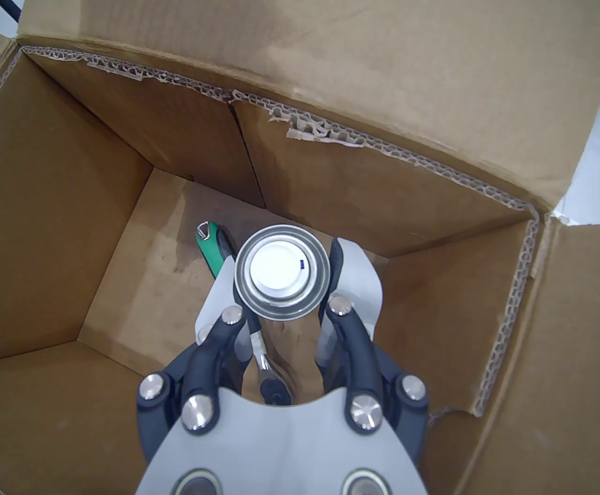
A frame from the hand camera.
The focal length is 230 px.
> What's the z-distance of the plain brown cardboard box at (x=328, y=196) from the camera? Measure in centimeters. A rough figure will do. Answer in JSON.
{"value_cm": 16}
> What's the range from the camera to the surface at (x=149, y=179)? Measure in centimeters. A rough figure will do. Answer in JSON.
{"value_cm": 26}
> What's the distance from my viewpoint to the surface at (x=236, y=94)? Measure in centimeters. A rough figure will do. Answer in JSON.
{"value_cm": 10}
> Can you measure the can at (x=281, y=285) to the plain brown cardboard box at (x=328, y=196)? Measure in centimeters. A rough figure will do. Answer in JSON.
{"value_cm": 9}
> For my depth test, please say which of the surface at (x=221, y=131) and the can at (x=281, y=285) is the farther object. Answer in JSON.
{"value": "surface at (x=221, y=131)"}
